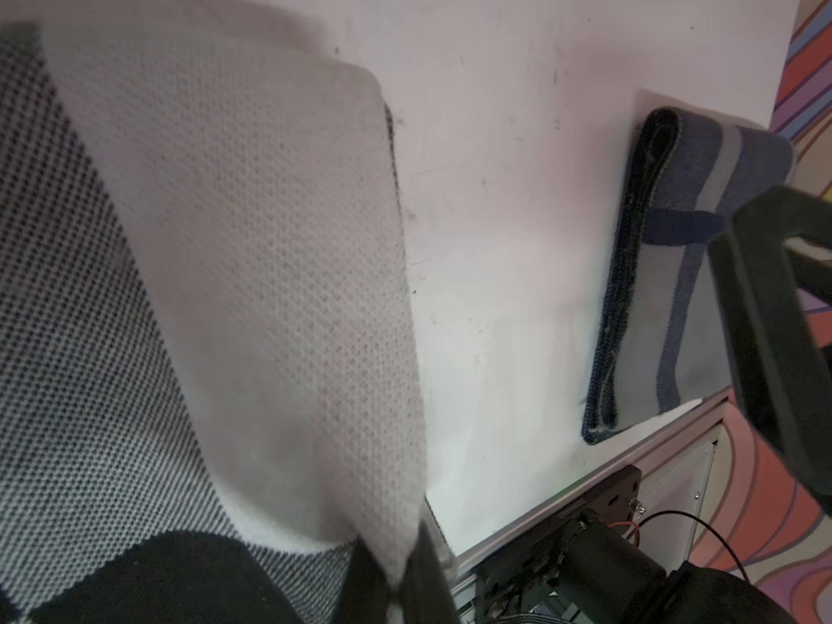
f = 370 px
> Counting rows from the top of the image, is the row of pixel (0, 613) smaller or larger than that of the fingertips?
larger
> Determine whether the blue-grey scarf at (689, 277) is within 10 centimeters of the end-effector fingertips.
no
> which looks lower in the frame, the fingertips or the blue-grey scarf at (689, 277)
the fingertips
